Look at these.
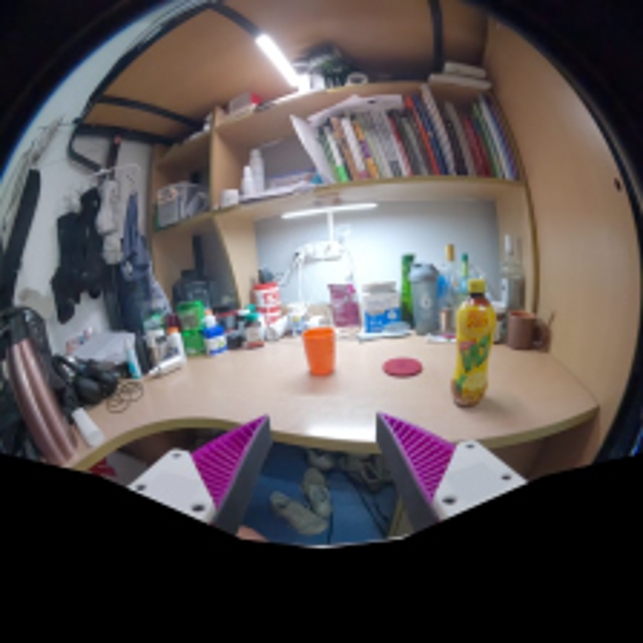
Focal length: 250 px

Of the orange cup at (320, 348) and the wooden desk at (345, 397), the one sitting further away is the orange cup.
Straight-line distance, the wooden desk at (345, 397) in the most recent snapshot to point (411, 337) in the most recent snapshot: 15.3 inches.
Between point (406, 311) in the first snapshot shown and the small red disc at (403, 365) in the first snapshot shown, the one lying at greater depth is point (406, 311) in the first snapshot shown.
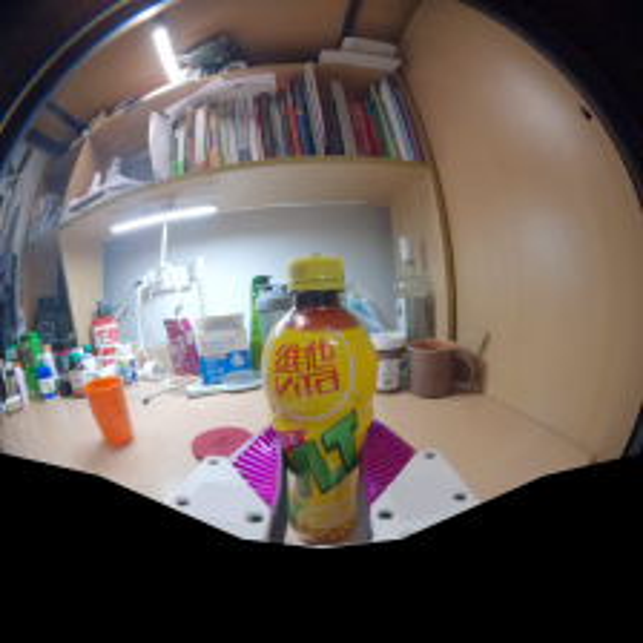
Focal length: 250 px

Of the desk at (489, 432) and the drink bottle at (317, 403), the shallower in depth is the drink bottle.
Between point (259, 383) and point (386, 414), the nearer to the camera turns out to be point (386, 414).
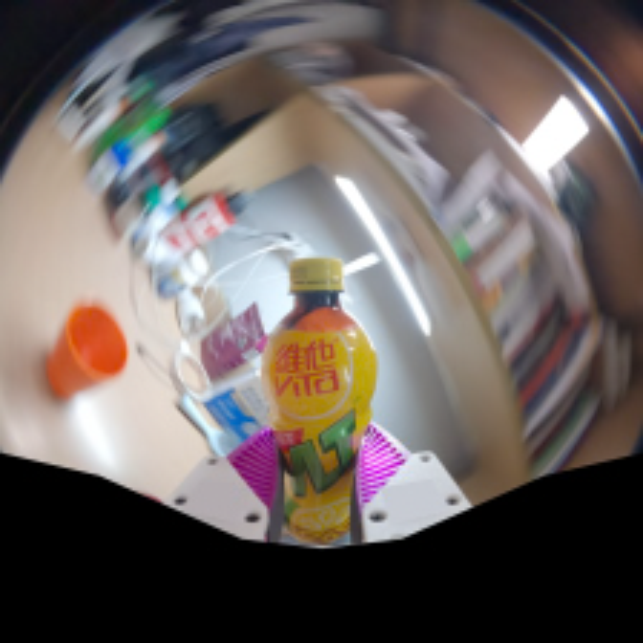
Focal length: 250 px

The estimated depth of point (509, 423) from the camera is 11.7 inches.
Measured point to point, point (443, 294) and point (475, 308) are 2.9 inches apart.
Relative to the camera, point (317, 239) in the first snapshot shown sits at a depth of 41.4 inches.
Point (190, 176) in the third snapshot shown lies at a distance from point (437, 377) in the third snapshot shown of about 32.7 inches.
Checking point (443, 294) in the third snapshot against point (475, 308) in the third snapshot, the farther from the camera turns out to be point (443, 294) in the third snapshot.
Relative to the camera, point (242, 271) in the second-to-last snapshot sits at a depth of 30.6 inches.
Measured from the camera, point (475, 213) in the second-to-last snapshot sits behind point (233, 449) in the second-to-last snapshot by 3.9 inches.
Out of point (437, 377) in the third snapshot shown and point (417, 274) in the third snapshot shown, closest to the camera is point (417, 274) in the third snapshot shown.
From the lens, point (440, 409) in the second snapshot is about 14.2 inches away.
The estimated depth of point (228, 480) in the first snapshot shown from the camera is 3.2 inches.
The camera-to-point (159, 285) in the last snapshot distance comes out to 15.9 inches.
